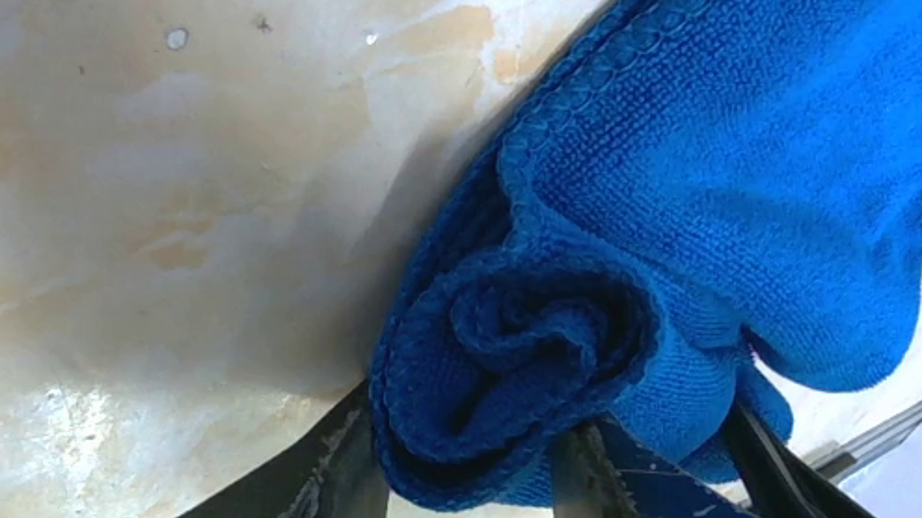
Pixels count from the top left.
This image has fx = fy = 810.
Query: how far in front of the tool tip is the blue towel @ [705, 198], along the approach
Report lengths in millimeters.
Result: 29
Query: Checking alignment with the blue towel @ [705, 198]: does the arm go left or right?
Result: right
